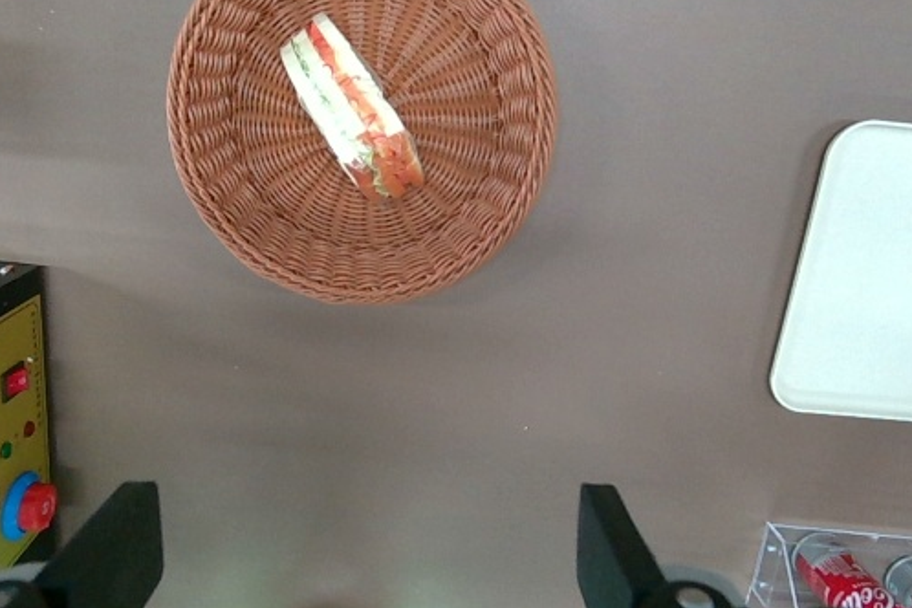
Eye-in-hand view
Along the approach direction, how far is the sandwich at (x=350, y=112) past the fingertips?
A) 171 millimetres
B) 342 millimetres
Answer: B) 342 millimetres
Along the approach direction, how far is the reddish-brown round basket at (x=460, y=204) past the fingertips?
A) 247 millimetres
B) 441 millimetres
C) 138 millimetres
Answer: B) 441 millimetres
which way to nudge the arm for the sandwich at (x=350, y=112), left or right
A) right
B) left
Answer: B) left
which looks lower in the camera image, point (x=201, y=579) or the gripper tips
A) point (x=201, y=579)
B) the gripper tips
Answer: A) point (x=201, y=579)
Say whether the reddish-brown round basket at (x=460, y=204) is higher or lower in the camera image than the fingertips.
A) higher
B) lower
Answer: A) higher
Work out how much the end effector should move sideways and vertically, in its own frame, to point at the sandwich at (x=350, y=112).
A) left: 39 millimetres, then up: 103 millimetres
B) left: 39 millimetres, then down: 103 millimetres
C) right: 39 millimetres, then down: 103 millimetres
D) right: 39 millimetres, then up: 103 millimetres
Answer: A) left: 39 millimetres, then up: 103 millimetres
